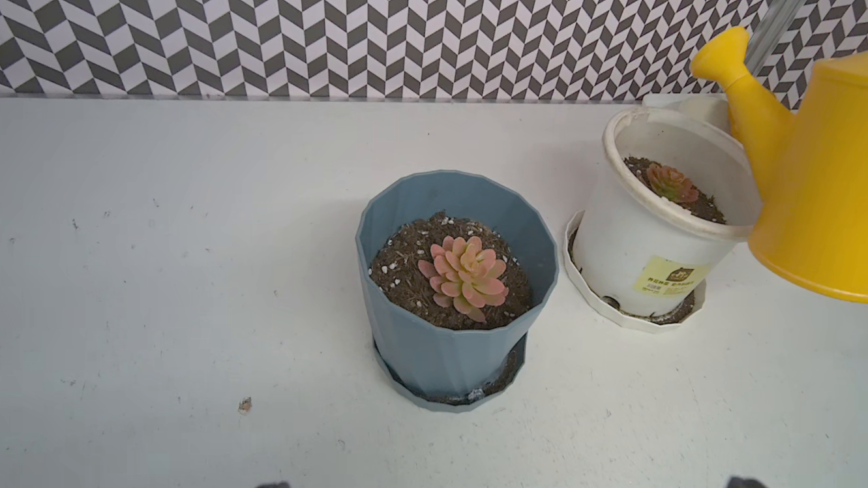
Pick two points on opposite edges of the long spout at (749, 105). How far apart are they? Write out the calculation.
Actual size ~ 9.6 cm
Edge pixels: (712, 39), (779, 156)
Apparent size = sqrt((779 - 712)**2 + (156 - 39)**2) = 135 px
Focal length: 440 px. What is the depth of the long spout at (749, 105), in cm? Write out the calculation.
Distance from the camera = focal length * actual size / apparent size = 440 * 9.6 / 135 = 31.3 cm
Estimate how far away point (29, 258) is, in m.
0.37
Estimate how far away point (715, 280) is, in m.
0.52
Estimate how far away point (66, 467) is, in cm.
28.5
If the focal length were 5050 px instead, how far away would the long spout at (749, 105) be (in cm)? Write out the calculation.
Distance from the camera = focal length * actual size / apparent size = 5050 * 9.6 / 135 = 359.1 cm
